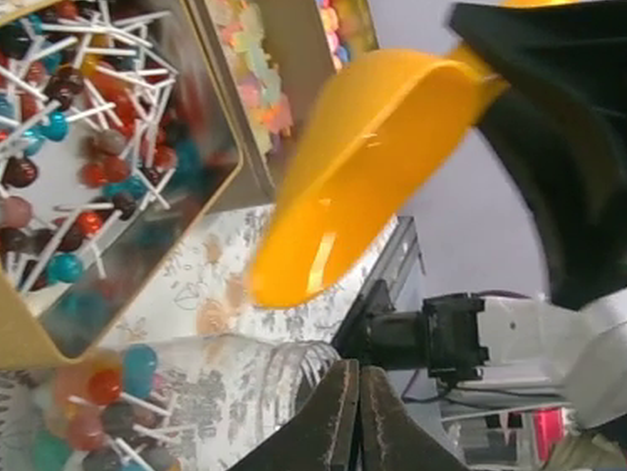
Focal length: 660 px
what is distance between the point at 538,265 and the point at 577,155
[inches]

Approx. 28.7 in

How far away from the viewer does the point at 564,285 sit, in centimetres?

Approx. 23.4 cm

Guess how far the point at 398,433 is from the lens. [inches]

Approx. 3.8 in

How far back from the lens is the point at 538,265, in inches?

Approx. 35.9 in

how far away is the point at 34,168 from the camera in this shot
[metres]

Approx. 0.292 m

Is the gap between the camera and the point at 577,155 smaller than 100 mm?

No

